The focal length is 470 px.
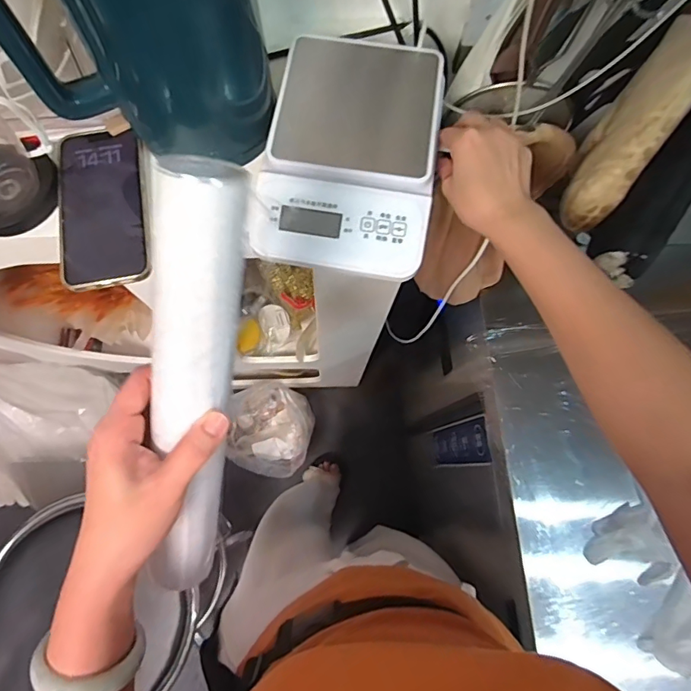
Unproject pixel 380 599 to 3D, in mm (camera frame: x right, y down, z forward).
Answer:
(29, 216, 429)

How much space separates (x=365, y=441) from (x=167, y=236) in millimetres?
1250

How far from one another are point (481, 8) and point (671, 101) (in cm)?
23.7

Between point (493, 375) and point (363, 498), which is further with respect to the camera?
point (363, 498)

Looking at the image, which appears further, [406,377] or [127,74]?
[406,377]

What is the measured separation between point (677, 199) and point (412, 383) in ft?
3.14

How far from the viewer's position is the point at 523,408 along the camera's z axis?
2.135 feet

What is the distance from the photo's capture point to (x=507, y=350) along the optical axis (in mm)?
639

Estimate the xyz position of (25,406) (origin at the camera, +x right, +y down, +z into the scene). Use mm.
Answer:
(-698, 130, 1010)

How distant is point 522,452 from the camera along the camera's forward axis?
0.64 meters

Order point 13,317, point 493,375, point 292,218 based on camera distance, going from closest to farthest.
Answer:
point 292,218 → point 493,375 → point 13,317

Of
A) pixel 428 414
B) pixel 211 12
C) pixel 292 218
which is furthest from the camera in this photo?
pixel 428 414

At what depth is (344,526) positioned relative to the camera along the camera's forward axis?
144.5 centimetres

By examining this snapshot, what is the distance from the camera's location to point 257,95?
416mm

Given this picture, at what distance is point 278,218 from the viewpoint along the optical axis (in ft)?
1.37

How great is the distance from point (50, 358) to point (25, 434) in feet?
0.82

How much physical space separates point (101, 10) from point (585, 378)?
423 millimetres

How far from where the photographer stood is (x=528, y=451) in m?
0.64

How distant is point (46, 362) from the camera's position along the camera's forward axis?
3.241 ft

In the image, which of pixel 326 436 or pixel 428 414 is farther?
pixel 326 436

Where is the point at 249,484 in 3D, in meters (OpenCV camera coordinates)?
(-0.278, 0.391, 1.381)

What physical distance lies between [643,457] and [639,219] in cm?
19.9

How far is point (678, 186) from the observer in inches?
14.48
